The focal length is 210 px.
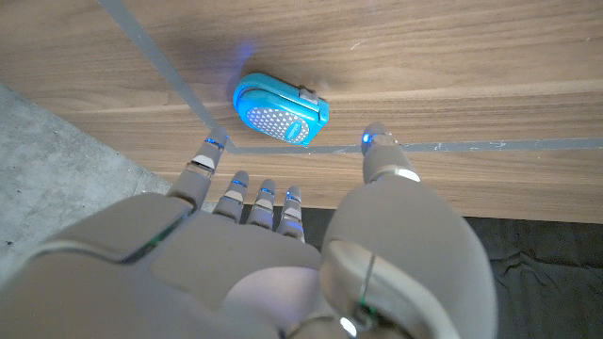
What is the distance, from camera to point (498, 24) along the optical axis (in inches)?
5.33

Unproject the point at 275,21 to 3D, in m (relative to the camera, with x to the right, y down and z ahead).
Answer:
(-0.016, -0.101, 0.148)

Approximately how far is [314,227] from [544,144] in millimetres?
452

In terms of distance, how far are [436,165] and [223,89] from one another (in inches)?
11.17

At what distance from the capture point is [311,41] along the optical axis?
0.158 metres

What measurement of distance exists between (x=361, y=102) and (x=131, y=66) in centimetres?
22.2

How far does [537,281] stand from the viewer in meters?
0.460

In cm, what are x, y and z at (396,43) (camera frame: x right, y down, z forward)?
(7.2, -8.8, 15.2)

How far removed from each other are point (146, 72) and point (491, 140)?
0.366 meters

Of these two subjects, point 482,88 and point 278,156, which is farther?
point 278,156

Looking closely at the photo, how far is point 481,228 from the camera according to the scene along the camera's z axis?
0.500 meters

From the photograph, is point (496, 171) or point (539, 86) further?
point (496, 171)

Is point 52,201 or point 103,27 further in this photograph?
point 52,201

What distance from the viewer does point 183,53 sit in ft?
0.587

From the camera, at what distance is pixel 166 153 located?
349 mm

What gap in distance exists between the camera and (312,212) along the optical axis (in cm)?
59.5

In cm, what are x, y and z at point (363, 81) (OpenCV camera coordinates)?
(5.8, -7.6, 18.4)

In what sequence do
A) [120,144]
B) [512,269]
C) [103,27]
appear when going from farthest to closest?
[512,269], [120,144], [103,27]

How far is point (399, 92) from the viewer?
189mm

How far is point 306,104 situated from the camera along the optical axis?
189mm

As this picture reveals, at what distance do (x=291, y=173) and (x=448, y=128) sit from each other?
225 millimetres

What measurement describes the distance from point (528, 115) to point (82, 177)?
56.9 centimetres

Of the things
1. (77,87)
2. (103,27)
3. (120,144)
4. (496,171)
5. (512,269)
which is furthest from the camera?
(512,269)
